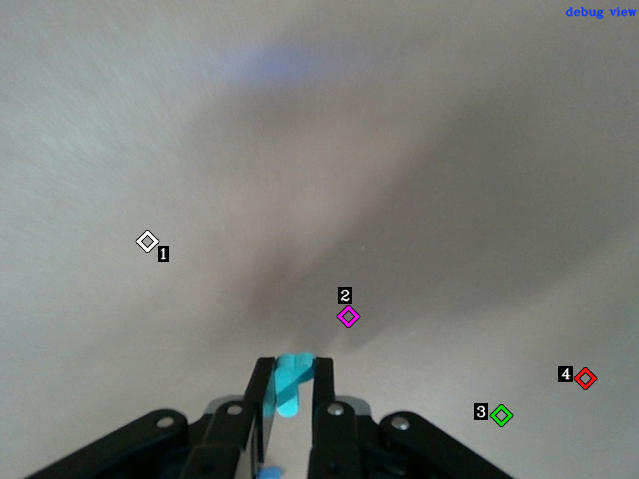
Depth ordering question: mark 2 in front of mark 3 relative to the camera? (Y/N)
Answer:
Y
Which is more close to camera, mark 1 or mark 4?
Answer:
Looks like mark 1.
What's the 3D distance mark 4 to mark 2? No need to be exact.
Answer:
They're about 14 centimetres apart.
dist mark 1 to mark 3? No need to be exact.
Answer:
Roughly 21 centimetres in a straight line.
